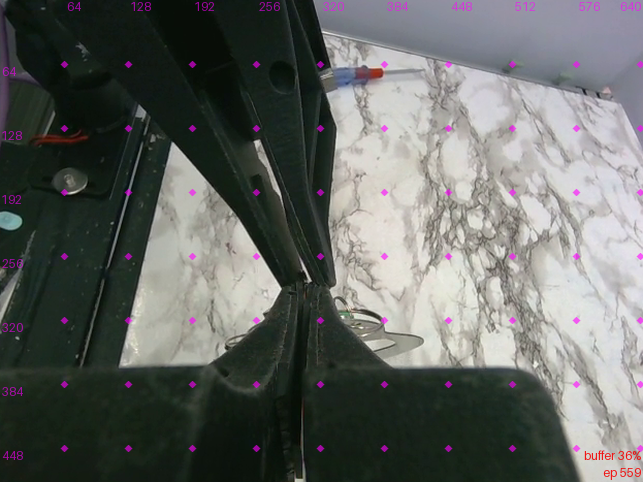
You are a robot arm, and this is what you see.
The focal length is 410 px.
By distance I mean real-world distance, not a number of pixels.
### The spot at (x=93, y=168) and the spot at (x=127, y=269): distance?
about 112 mm

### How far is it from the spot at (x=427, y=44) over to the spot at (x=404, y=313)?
about 486 mm

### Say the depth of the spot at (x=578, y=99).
about 665 mm

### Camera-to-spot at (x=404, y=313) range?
about 406 mm

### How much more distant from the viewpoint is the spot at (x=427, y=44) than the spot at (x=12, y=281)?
about 333 mm

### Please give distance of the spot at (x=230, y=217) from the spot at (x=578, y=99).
about 617 mm

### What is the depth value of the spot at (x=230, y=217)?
about 412 mm

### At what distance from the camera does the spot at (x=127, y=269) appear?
about 367 mm

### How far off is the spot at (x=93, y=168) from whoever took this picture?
about 396 mm

